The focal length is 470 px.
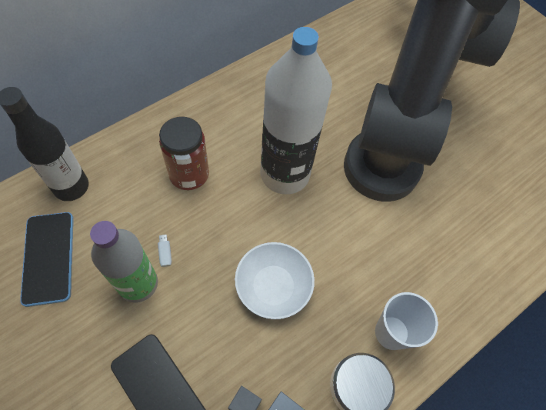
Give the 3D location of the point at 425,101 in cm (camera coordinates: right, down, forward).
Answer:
(21.2, -14.4, 65.1)

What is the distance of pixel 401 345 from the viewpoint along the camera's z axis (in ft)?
2.050

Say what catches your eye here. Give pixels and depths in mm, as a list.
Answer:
- jar (184, 152): 693 mm
- bottle (294, 114): 606 mm
- phone (159, 390): 644 mm

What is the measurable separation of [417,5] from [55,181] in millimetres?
580

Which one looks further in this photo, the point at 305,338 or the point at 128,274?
the point at 305,338

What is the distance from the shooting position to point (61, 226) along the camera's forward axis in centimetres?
74.5

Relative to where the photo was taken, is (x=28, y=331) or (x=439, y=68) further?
(x=28, y=331)

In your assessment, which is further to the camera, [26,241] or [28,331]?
[26,241]

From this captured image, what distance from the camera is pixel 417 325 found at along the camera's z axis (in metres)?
0.673

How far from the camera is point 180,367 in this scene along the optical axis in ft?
2.188

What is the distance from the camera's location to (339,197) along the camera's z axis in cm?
80.5

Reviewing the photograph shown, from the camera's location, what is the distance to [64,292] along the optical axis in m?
0.697

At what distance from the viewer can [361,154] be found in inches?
31.72

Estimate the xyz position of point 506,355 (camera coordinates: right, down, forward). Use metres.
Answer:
(0.773, 0.499, 1.555)

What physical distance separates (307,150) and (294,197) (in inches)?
5.05

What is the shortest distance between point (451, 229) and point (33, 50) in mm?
799

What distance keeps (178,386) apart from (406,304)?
34.0cm

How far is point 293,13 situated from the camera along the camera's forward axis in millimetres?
1215
